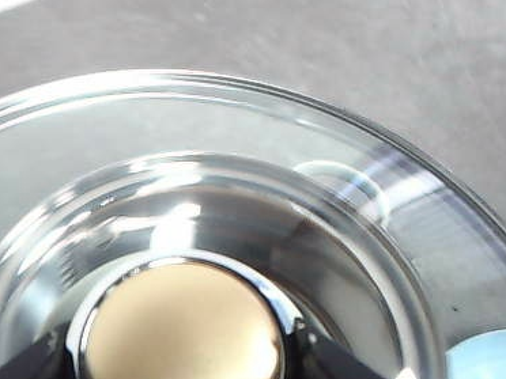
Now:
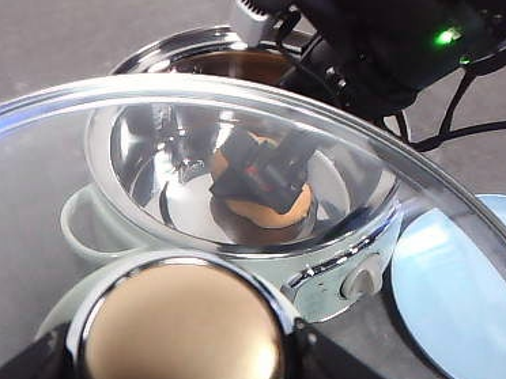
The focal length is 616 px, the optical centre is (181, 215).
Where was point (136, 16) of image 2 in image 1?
hidden
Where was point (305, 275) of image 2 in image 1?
out of view
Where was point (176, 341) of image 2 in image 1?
moved
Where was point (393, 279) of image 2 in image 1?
out of view
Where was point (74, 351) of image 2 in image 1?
on the gripper
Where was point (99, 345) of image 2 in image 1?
moved
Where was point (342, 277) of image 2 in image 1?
out of view
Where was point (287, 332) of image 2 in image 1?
on the gripper
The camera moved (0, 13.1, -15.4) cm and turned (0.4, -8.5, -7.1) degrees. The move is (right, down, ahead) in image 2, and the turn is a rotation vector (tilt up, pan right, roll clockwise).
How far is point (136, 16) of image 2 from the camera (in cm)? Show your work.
In image 1: hidden, so can't triangulate
Depth ≈ 75.5 cm
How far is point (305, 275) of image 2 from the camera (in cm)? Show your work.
In image 1: out of view, so can't triangulate
Depth ≈ 40.4 cm
